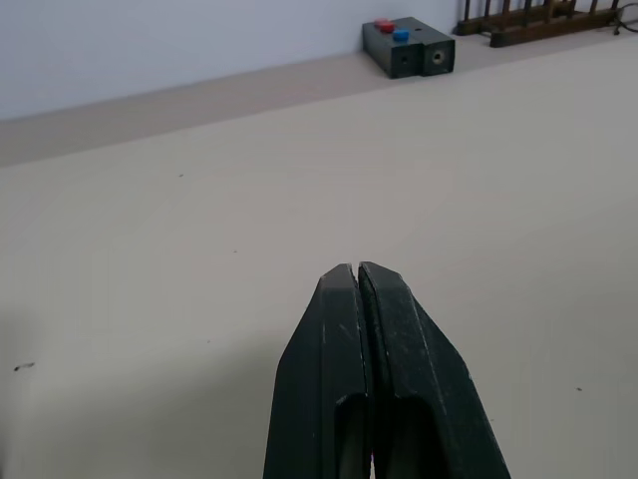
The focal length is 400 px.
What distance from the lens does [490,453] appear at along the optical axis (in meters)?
0.053

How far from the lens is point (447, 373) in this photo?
6.2cm

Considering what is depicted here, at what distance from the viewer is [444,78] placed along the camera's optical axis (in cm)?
46.7

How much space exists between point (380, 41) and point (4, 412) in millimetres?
537

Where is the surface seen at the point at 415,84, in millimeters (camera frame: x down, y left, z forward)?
(-188, -113, 461)

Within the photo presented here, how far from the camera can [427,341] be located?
0.219 feet

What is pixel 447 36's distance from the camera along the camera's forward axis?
0.475m

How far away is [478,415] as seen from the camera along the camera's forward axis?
2.26 inches

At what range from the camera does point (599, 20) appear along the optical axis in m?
0.558

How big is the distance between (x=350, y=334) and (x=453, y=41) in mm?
499

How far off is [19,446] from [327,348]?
17.2 cm

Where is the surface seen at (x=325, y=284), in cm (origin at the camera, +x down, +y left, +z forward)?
(0.9, -0.1, 8.1)

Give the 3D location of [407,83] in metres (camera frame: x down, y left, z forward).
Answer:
(-0.192, -0.105, 0.468)

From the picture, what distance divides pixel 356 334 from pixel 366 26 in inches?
24.13

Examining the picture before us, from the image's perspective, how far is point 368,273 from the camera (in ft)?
0.273

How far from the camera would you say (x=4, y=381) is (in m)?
0.187
